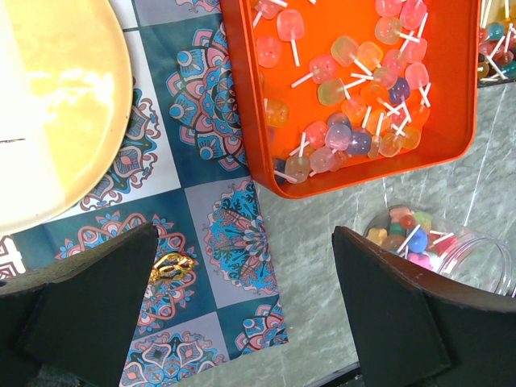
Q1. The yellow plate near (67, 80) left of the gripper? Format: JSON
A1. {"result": true}

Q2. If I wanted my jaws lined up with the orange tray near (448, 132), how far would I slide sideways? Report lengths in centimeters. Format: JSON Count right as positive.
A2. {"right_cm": 17.4}

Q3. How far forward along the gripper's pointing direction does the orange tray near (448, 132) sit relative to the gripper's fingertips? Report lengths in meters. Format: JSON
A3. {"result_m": 0.141}

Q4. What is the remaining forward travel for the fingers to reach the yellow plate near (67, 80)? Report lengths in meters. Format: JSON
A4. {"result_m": 0.103}

